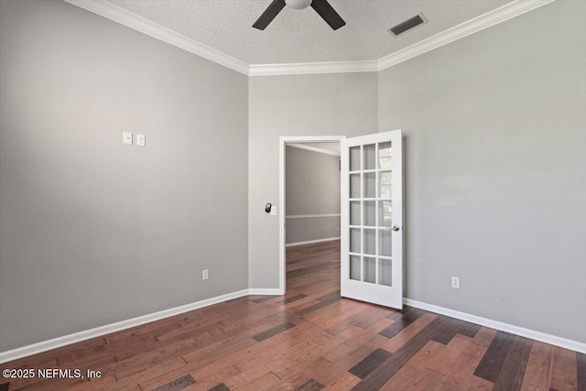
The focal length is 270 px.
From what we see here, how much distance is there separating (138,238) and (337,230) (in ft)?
22.2

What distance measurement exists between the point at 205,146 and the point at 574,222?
3692 mm

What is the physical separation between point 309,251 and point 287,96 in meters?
4.17

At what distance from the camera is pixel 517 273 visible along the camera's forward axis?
255 cm

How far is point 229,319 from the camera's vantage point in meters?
2.89

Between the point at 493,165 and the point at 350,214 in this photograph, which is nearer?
the point at 493,165

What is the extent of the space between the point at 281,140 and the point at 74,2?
7.90ft

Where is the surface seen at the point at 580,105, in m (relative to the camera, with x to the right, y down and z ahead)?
(2.41, -0.75, 2.27)

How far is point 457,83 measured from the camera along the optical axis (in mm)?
2963

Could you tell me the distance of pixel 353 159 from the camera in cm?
361

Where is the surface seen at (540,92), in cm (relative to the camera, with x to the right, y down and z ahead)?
(225, -94, 246)

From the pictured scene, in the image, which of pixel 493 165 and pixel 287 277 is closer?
pixel 493 165

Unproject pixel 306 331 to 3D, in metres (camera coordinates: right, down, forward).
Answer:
(0.13, 1.31, 2.59)

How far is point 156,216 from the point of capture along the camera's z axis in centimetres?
291

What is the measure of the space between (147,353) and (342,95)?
354 centimetres

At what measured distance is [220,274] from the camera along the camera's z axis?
3.42 m

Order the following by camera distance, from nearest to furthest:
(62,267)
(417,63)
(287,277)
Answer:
(62,267), (417,63), (287,277)

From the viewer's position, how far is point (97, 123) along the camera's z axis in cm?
255

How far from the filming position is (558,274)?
2342mm

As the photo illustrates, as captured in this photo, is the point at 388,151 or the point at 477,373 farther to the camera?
the point at 388,151

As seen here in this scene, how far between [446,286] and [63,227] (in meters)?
3.83

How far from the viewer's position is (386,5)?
101 inches

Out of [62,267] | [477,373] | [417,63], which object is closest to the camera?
[477,373]
